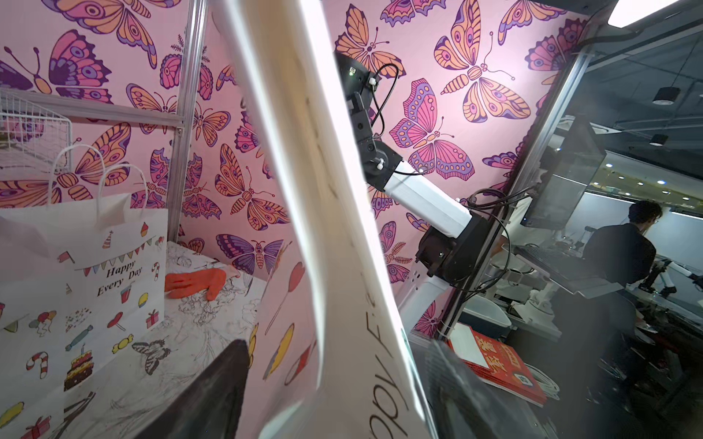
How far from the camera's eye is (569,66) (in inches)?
22.71

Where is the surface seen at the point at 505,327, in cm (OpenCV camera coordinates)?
(63.0, 40.0, 93.8)

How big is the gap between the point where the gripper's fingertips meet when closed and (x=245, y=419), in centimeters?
5.7

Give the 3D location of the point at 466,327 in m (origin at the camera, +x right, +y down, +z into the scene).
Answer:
(0.462, 0.388, 0.903)

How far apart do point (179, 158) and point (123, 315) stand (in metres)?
0.50

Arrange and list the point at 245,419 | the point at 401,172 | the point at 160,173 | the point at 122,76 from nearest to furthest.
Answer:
the point at 245,419, the point at 401,172, the point at 122,76, the point at 160,173

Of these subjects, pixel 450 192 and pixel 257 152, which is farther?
pixel 257 152

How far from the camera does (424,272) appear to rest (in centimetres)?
46.4

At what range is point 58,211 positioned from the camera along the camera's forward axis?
0.41m

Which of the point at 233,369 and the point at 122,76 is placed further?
the point at 122,76

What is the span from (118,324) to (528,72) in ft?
3.43

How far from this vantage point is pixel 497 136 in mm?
656

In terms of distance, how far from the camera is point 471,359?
0.75m

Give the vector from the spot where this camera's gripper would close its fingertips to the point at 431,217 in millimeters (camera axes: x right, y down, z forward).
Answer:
(149, -46, 306)

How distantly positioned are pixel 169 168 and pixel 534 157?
1.07 m

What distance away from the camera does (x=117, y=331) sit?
0.47m

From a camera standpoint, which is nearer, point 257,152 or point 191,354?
point 191,354

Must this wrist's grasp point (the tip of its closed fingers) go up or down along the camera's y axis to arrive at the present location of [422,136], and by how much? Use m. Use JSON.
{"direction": "up", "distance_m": 0.256}

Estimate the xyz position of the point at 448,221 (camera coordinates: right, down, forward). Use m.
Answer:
(0.179, 0.010, 0.409)

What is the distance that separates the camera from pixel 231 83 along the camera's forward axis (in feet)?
2.46

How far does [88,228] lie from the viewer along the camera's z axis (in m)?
0.46

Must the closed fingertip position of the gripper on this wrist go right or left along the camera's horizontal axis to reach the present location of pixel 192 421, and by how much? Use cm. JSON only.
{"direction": "left", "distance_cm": 3.4}

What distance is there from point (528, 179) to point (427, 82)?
14.01 inches

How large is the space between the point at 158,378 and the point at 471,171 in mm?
848

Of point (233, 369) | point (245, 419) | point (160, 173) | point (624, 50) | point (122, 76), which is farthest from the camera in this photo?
point (160, 173)

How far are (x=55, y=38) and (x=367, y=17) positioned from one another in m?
0.66

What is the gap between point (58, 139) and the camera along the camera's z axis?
1.688 ft
